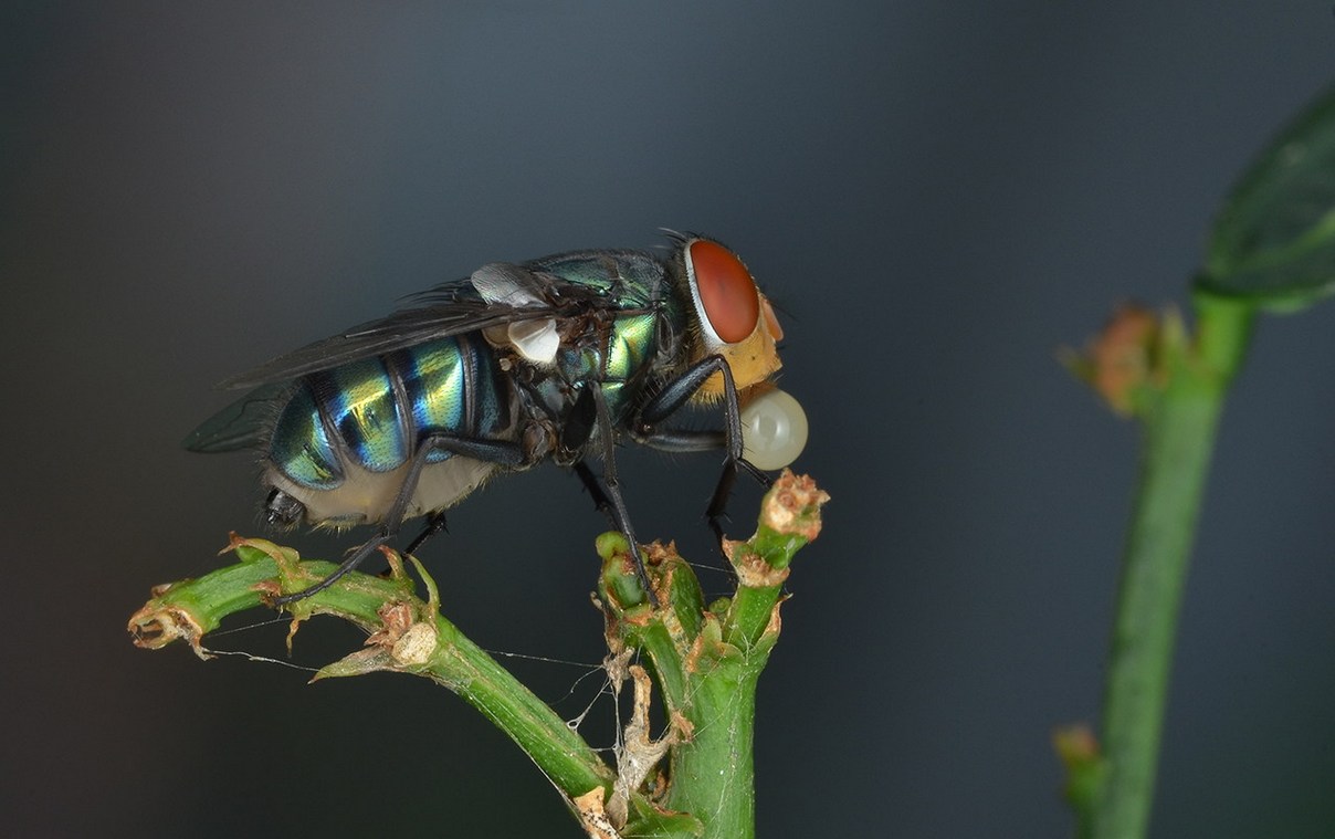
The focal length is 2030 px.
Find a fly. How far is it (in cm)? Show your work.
Pixel: (515, 389)
Edge pixels: (190, 448), (777, 335)
Span in pixels = √((777 - 190)² + (448 - 335)²) = 598 px
True span ≈ 1.1 cm
Distance = focal length · true span / span in pixels = 2030 · 1.1 / 598 = 3.7 cm
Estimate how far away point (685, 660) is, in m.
0.03
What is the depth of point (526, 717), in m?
0.03
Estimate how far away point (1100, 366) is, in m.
0.02
